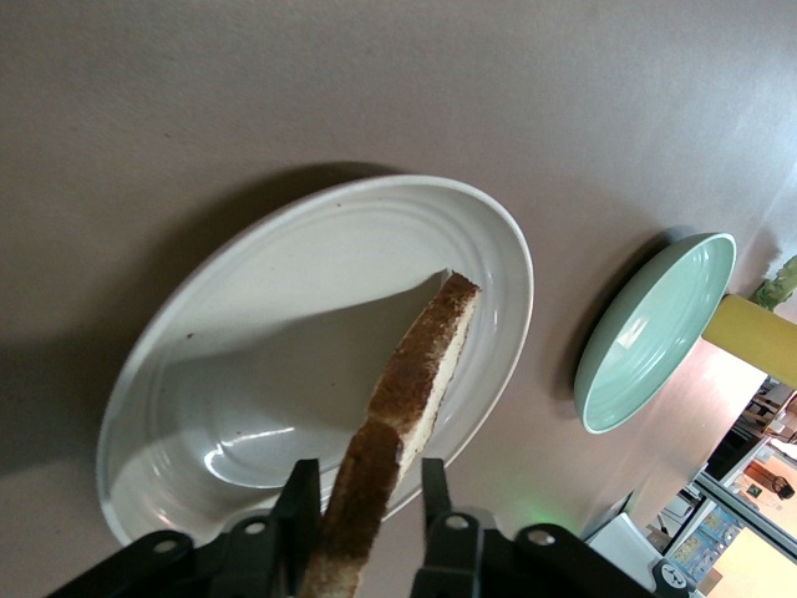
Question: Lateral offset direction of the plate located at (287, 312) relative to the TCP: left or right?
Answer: left

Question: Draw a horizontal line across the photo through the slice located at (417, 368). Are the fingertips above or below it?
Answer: below

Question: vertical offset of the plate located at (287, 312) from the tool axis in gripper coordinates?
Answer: up by 2.3 in

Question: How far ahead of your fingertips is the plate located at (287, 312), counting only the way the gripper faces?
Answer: about 0.8 in

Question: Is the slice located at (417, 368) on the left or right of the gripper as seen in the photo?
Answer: right

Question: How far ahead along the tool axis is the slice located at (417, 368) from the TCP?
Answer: about 0.7 in

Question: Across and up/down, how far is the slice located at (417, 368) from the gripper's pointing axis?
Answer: right by 0.6 in / up by 1.5 in

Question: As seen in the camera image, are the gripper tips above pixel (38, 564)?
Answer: yes

